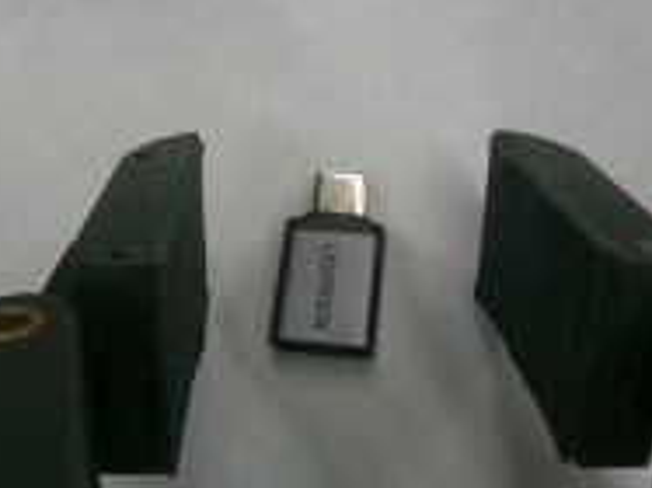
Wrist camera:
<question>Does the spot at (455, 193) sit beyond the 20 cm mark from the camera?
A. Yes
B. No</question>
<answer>B. No</answer>
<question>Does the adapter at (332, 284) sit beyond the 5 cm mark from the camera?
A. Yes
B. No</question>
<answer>A. Yes</answer>
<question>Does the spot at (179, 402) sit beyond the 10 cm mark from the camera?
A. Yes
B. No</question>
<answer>B. No</answer>
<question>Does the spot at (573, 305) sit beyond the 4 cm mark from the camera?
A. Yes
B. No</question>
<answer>A. Yes</answer>
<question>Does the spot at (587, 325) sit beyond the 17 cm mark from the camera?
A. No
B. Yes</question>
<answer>A. No</answer>
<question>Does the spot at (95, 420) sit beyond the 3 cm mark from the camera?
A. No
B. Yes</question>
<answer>B. Yes</answer>
